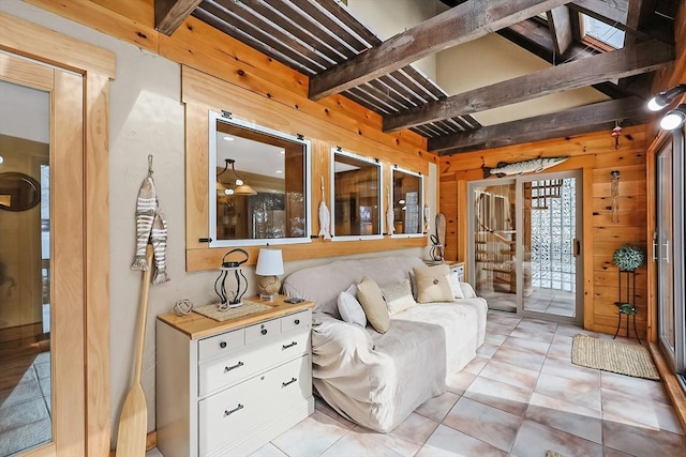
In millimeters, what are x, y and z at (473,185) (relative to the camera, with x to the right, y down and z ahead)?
(2207, -727, 5223)

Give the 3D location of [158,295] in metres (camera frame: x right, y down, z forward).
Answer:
(-1.18, 0.43, 1.97)

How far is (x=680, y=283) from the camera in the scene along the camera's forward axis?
262cm

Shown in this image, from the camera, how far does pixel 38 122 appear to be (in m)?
1.60

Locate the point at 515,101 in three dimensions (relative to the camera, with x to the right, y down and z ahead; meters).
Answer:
(1.62, -1.20, 2.90)

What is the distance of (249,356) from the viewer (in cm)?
187

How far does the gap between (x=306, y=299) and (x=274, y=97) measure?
1.74m

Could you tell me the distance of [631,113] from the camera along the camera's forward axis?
3.32 meters

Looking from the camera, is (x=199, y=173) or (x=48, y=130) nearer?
(x=48, y=130)

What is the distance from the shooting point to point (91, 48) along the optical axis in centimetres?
171

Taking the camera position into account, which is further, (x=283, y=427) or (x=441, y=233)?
(x=441, y=233)

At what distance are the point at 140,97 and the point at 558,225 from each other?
5.11 metres

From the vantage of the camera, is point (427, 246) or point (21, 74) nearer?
point (21, 74)

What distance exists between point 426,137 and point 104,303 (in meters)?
4.35

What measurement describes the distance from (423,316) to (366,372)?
1.09 metres

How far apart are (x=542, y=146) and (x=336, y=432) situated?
14.9 feet

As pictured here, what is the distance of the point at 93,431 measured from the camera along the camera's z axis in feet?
5.51

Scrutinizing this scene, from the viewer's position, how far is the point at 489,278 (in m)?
5.16

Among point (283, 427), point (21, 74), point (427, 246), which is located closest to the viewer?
point (21, 74)

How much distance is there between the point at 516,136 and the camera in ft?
13.1

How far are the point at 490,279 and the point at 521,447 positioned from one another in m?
3.59

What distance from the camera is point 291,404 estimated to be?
2.09 meters

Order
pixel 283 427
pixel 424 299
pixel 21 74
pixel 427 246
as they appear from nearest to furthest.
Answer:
pixel 21 74 < pixel 283 427 < pixel 424 299 < pixel 427 246
